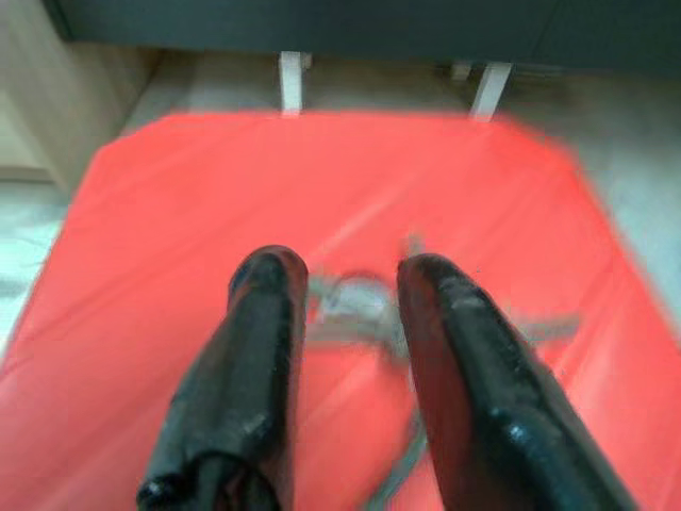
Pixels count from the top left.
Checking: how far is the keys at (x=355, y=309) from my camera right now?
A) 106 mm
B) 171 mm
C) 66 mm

B

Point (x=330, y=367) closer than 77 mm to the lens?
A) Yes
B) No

B

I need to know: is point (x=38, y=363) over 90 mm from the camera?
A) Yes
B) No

A

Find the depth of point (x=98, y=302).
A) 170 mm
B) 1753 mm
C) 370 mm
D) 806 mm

A

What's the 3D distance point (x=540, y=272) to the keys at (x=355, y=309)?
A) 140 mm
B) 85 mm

B

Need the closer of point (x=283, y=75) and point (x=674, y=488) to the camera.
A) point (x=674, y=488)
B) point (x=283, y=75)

A

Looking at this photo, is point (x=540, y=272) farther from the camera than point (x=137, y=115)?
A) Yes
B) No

B

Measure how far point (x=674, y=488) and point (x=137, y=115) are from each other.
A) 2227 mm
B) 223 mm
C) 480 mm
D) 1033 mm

D

